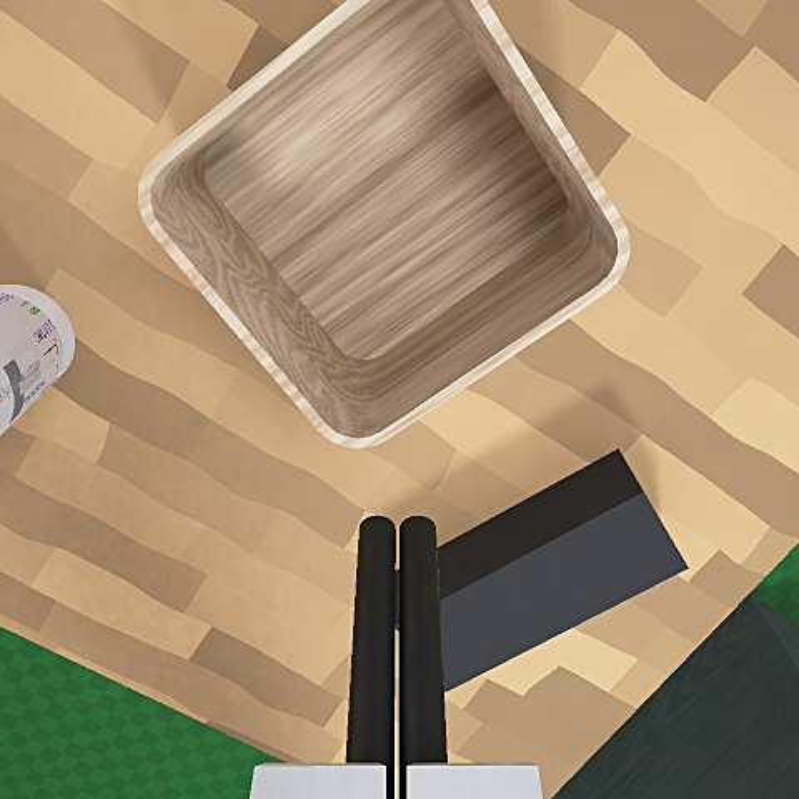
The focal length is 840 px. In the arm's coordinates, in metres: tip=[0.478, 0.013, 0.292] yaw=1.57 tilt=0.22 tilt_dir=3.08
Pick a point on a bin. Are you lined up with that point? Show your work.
Bin: at (387, 213)
Spot straight below the gripper: (391, 259)
Gap right in the image ≈ -0.002 m
Gap up in the image ≈ 0.020 m
Image right, in the arm's axes = (cos(yaw), sin(yaw)) = (cos(1.57), sin(1.57)) = (0.001, 1.000)
Image up, in the arm's axes = (-sin(yaw), cos(yaw)) = (-1.000, 0.001)
Move = gap right × image right + gap up × image up = -0.002 × (0.001, 1.000) + 0.020 × (-1.000, 0.001) = (-0.020, -0.002) m
New position = tip + move = (0.478, 0.013) + (-0.020, -0.002) = (0.458, 0.011) m
Distance to move = √((-0.020)² + (-0.002)²) = 0.02010 m
Lined up (within 0.02 m)? 0.02010 ≥ 0.02, so no
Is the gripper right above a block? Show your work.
Block: at (548, 566)
Spot straight below the gripper: (391, 259)
Gap right in the image ≈ 0.070 m
Gap up in the image ≈ -0.131 m
Image right, in the arm's axes = (cos(yaw), sin(yaw)) = (cos(1.57), sin(1.57)) = (0.001, 1.000)
Image up, in the arm's axes = (-sin(yaw), cos(yaw)) = (-1.000, 0.001)
Move = gap right × image right + gap up × image up = 0.070 × (0.001, 1.000) + (-0.131) × (-1.000, 0.001) = (0.131, 0.070) m
New position = tip + move = (0.478, 0.013) + (0.131, 0.070) = (0.609, 0.083) m
Distance to move = √(0.131² + 0.070²) = 0.149 m
Lined up (within 0.02 m)? 0.149 ≥ 0.02, so no
